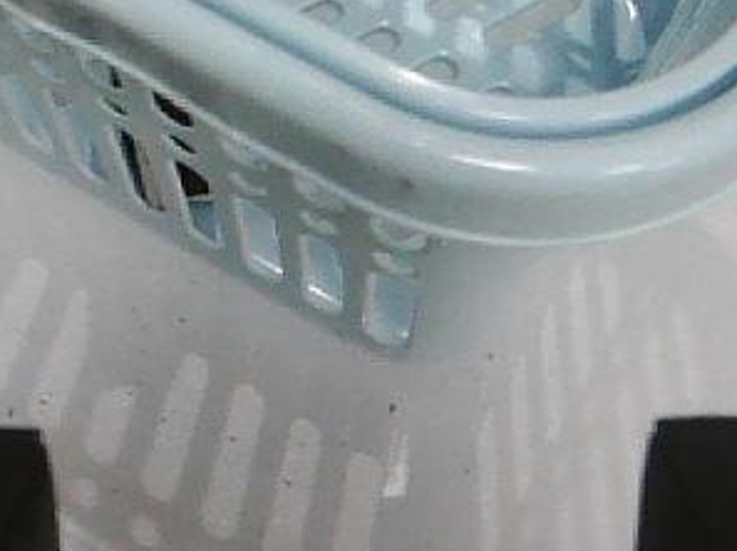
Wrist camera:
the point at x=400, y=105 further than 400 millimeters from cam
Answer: No
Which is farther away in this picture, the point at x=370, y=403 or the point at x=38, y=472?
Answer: The point at x=370, y=403
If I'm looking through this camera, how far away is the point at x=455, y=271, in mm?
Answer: 268 millimeters
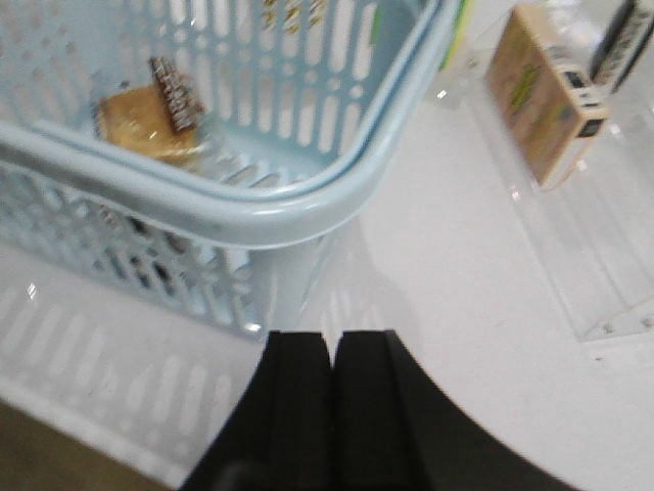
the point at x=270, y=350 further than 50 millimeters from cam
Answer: Yes
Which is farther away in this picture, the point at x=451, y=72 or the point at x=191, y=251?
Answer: The point at x=451, y=72
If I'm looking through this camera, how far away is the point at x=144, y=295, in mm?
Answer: 355 millimeters
